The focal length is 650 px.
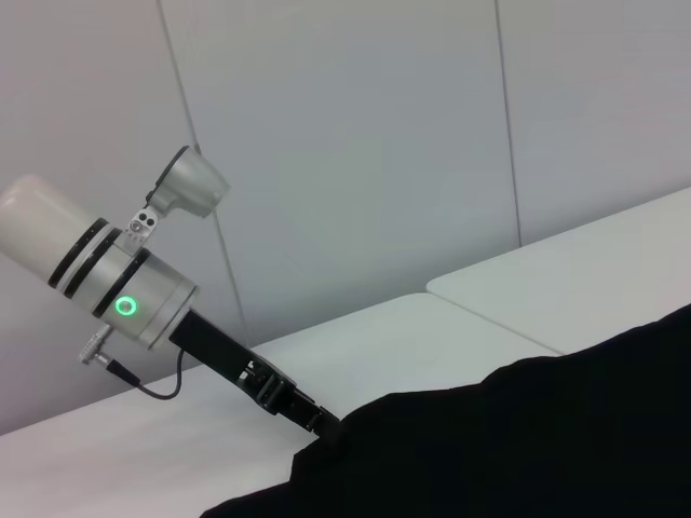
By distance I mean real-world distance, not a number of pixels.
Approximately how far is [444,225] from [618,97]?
11.95 inches

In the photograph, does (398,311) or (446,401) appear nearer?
(446,401)

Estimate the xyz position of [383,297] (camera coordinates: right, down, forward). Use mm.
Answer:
(42, 47, 852)

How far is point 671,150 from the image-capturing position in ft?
3.150

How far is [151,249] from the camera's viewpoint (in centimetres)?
73.8

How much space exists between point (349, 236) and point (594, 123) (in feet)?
1.247

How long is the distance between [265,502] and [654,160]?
2.538 feet

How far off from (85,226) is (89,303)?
0.048 meters

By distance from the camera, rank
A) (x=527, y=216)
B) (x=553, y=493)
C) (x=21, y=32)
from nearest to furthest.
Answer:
(x=553, y=493) < (x=21, y=32) < (x=527, y=216)

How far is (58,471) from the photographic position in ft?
1.850

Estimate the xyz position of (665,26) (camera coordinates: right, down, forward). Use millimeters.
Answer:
(427, -321, 899)

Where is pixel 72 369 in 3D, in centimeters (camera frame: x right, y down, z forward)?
(-30.5, 11.8, 72.3)

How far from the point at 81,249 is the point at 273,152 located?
382 millimetres

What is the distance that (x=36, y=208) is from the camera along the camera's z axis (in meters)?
0.394

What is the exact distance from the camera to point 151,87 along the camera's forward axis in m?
0.692

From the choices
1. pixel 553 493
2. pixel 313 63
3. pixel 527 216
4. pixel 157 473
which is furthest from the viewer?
pixel 527 216

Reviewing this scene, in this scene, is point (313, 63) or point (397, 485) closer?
point (397, 485)

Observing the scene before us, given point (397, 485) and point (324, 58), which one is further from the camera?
point (324, 58)

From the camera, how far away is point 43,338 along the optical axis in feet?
2.314

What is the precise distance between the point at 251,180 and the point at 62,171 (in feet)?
0.646

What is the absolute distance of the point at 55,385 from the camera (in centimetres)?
72.0

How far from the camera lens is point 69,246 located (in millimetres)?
397

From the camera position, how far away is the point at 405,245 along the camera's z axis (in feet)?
2.774
